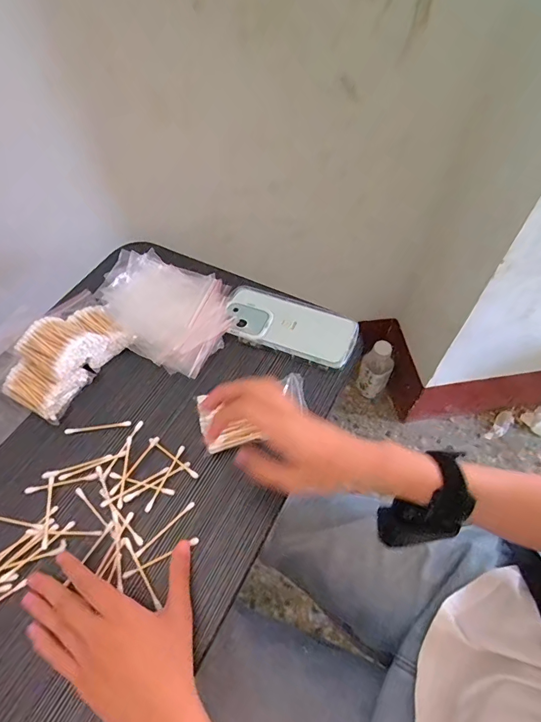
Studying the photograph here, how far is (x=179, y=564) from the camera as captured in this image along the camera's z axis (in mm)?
352

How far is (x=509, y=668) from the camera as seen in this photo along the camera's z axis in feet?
1.077

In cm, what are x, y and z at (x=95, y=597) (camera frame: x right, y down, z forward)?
(-14.0, 18.9, 32.2)

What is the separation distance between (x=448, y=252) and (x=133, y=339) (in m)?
0.621

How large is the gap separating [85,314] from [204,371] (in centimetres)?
16.7

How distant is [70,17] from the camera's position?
1.523 ft

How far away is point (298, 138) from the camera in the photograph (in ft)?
1.926

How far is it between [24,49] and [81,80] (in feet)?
0.220

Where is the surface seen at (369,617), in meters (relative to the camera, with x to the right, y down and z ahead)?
(0.115, 0.296, 0.467)

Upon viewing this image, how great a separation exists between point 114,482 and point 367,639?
13.32 inches

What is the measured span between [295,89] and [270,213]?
210mm

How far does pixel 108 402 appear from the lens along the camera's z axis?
452 millimetres

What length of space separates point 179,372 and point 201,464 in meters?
0.108

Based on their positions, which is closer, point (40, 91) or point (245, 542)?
point (245, 542)

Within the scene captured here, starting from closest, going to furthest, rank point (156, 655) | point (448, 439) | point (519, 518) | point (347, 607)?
point (156, 655) < point (519, 518) < point (347, 607) < point (448, 439)

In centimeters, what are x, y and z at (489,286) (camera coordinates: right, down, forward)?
(32.7, -11.2, 60.4)

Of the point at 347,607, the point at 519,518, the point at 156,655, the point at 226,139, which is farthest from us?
the point at 226,139

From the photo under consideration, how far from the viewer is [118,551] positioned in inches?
14.38

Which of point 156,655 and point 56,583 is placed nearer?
point 156,655

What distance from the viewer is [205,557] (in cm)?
36.4

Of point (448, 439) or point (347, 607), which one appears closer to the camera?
point (347, 607)

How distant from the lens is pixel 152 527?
37.9 centimetres

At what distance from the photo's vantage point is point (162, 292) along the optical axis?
50.1 cm
